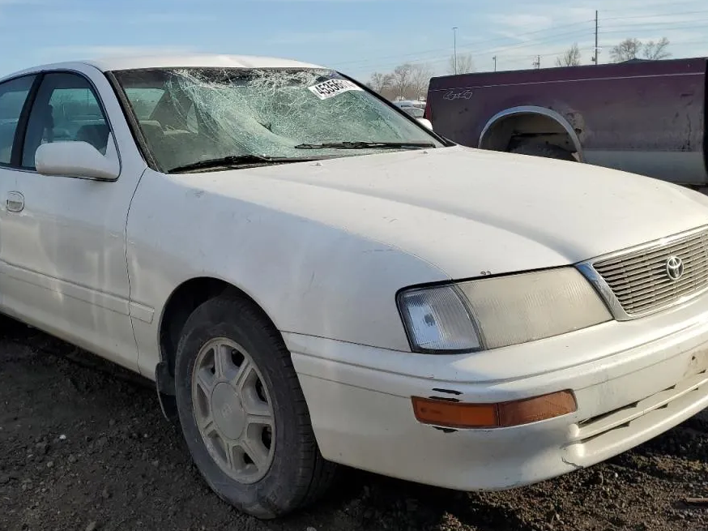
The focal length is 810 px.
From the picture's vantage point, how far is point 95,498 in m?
3.02

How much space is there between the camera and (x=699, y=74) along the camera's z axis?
235 inches

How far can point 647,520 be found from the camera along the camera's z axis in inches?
106

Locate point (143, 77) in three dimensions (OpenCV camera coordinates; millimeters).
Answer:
(-945, -845, 3596)

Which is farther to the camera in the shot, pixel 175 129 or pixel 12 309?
pixel 12 309

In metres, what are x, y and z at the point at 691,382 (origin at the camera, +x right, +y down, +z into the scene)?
(1.06, 0.37, 2.59)

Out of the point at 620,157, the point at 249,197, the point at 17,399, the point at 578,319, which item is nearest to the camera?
the point at 578,319

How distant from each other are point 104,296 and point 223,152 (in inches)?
29.9

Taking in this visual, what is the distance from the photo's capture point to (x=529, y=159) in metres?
3.73

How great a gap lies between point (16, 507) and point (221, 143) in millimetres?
1579

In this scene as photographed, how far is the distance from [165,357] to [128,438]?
59 centimetres

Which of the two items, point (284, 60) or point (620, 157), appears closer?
point (284, 60)

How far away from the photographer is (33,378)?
4.27 metres

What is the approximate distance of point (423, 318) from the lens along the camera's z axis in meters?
2.24

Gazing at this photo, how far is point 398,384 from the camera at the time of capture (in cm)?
223

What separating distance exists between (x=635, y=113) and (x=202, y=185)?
437 centimetres

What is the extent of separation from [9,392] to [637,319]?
3087 mm

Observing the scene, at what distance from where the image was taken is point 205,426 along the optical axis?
2.95m

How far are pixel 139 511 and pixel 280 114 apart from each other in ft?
5.91

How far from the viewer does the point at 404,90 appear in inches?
2972

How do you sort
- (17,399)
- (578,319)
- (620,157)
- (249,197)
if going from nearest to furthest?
(578,319) < (249,197) < (17,399) < (620,157)

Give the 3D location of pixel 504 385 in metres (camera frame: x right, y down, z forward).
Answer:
(0.39, 0.31, 2.15)

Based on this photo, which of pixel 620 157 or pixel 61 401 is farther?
pixel 620 157
